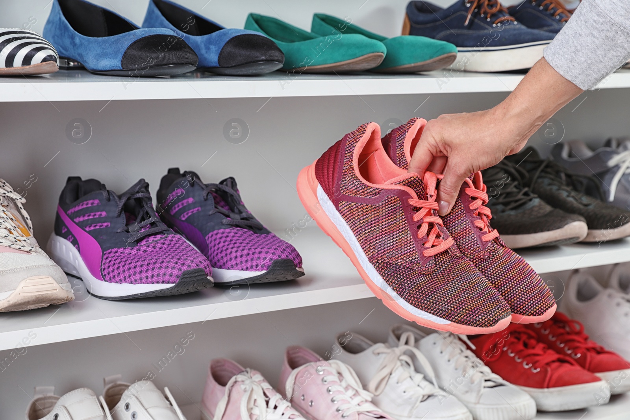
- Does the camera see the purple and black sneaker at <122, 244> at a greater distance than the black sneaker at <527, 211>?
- No.
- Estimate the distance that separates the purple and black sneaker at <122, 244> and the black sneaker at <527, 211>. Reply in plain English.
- Somewhere around 0.536m.
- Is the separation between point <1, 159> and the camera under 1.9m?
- Yes.
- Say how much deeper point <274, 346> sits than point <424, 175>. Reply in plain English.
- Point <274, 346> sits 0.366m further back.
